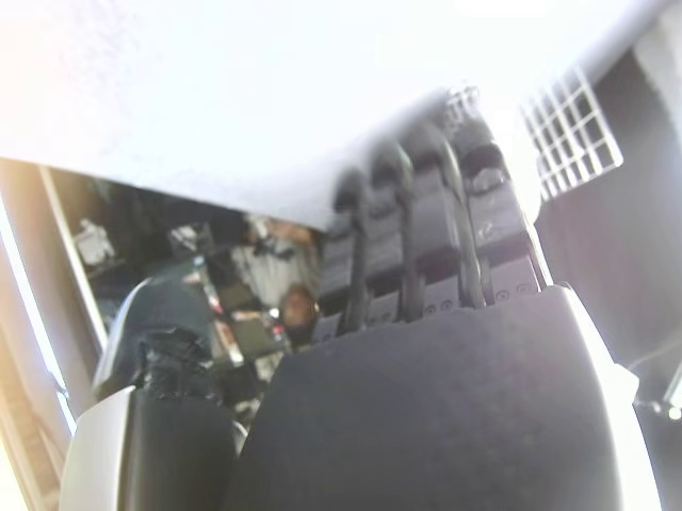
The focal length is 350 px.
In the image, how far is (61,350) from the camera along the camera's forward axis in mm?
453

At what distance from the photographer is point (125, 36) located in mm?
189

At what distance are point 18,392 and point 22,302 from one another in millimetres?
112

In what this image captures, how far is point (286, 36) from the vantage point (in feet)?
0.780

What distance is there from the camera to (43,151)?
0.239 metres

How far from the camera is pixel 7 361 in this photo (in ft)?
1.281

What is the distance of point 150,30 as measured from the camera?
0.192 meters

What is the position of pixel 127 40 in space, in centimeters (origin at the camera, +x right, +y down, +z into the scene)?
(-13.2, -12.9, 19.1)

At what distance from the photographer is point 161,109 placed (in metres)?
0.253

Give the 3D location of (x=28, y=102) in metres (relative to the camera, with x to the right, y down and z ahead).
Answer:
(-0.196, -0.098, 0.197)

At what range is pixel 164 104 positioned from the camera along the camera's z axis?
25.0 cm

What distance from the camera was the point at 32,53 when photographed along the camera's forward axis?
17.2cm

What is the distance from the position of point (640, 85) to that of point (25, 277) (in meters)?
0.903

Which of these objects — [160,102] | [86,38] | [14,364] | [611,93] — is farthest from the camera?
[611,93]

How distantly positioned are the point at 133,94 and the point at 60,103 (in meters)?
0.042

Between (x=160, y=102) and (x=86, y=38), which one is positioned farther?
(x=160, y=102)

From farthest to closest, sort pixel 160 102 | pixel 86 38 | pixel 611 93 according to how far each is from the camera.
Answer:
pixel 611 93 → pixel 160 102 → pixel 86 38

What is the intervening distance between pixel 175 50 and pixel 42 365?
17.01 inches

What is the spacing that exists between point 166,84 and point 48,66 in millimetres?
65

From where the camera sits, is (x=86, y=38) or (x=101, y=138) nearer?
(x=86, y=38)

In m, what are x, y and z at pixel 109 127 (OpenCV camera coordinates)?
(-0.182, -0.103, 0.247)

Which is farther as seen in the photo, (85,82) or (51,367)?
(51,367)

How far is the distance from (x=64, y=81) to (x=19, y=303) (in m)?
0.376
